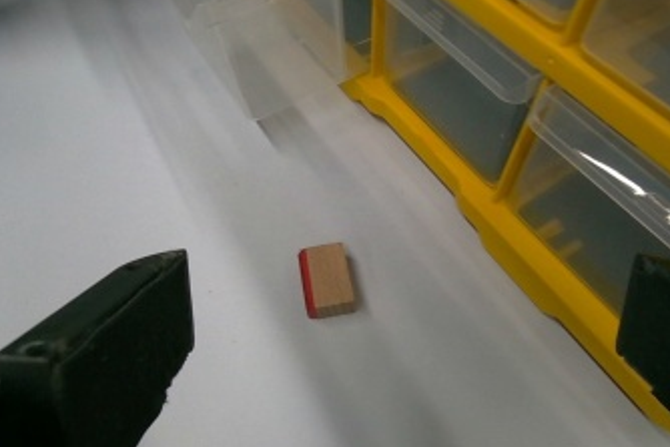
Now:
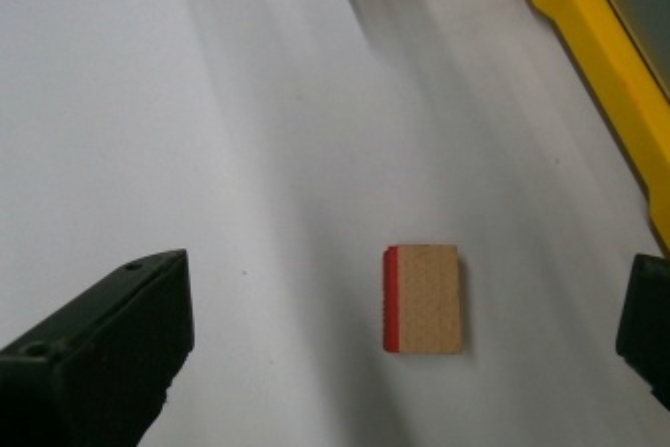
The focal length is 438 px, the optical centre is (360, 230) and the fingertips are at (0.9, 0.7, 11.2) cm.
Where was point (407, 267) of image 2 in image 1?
[314, 259]
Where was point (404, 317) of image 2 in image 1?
[315, 289]
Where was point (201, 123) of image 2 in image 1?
[171, 208]
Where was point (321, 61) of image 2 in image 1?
[247, 161]
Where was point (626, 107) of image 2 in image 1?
[427, 150]
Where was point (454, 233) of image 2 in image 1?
[344, 242]
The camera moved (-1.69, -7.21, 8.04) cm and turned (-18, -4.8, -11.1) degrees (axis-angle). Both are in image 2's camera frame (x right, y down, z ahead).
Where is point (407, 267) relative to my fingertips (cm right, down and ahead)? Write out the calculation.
Same point in image 1: (314, 259)
Lens distortion: small
With the camera's turn undone = (314, 259) rotated by (18, 4.8, 11.1) degrees = (359, 114)
Disparity in y = 114 - 267 = -153 px
Pixels from centre = 114 - 230 = -116 px
Depth = (focal length · move down - pixels from centre · move ahead) / disparity = (438 · (-7.21) - (-116) · 8.04) / (-153) = (-3157.98 - (-932.64)) / (-153) = -2225.34 / (-153) = 14.5 cm
Right of the camera = (x - centre x) · depth / focal length = (407 - 360) · 14.5 / 438 = 1.6 cm
Down from the camera = (y - centre y) · depth / focal length = (267 - 230) · 14.5 / 438 = 1.2 cm
From the fingertips = (right, down, depth) - fingertips = (1.6, 1.2, 14.5) - (0.9, 0.7, 11.2) = (0.7, 0.5, 3.3) cm
Is that point where the fingertips would close? no
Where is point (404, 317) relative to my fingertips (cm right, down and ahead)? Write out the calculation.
Same point in image 1: (315, 289)
Lens distortion: small
With the camera's turn undone = (315, 289) rotated by (18, 4.8, 11.1) degrees = (355, 145)
Disparity in y = 145 - 317 = -172 px
Pixels from centre = 145 - 230 = -85 px
Depth = (focal length · move down - pixels from centre · move ahead) / disparity = (438 · (-7.21) - (-85) · 8.04) / (-172) = (-3157.98 - (-683.4)) / (-172) = -2474.58 / (-172) = 14.4 cm
Right of the camera = (x - centre x) · depth / focal length = (404 - 360) · 14.4 / 438 = 1.4 cm
Down from the camera = (y - centre y) · depth / focal length = (317 - 230) · 14.4 / 438 = 2.9 cm
From the fingertips = (right, down, depth) - fingertips = (1.4, 2.9, 14.4) - (0.9, 0.7, 11.2) = (0.5, 2.2, 3.2) cm
Is that point where the fingertips would close? no
